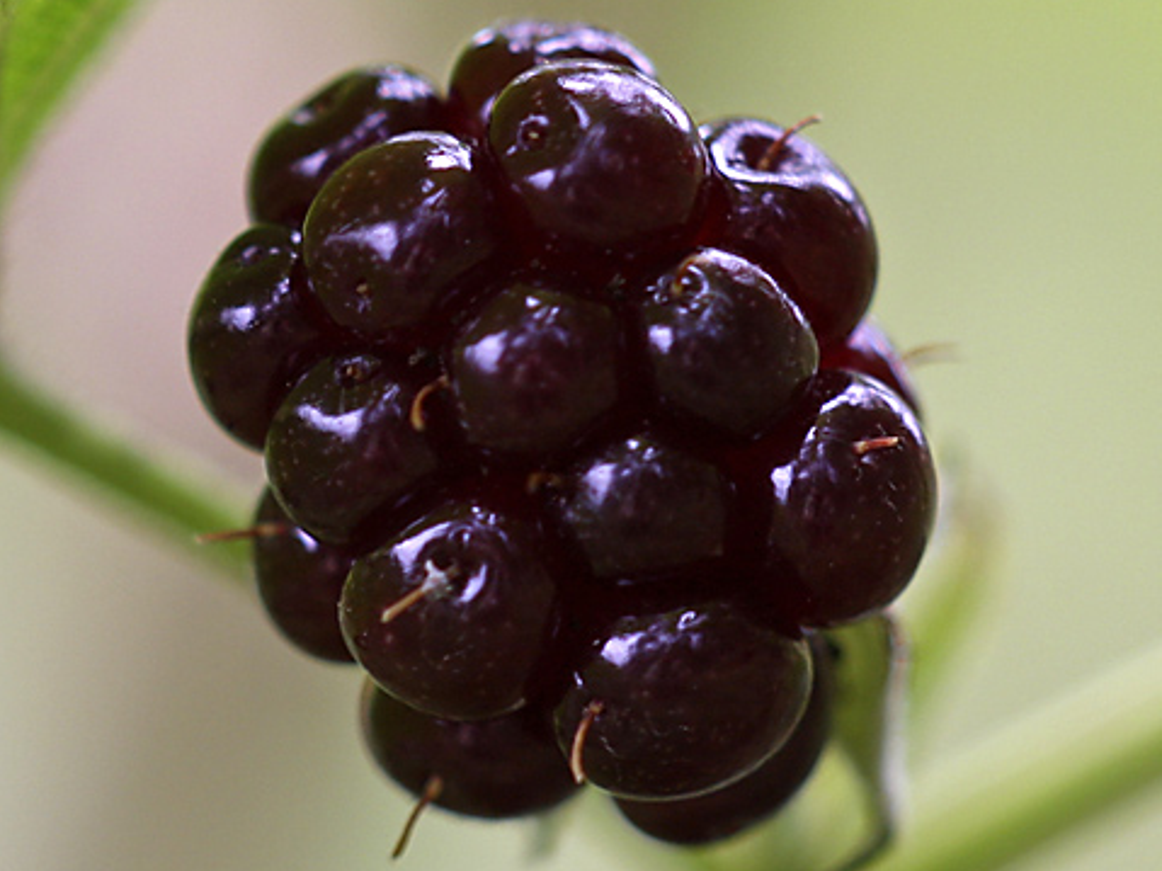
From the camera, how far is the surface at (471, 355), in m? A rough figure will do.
It's roughly 0.05 m from the lens.
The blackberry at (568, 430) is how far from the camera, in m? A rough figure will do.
It's about 0.05 m away.
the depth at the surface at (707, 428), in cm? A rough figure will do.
It's about 5 cm away.
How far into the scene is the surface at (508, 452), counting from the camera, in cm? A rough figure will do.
The surface at (508, 452) sits about 5 cm away.
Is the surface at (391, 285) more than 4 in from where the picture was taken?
No
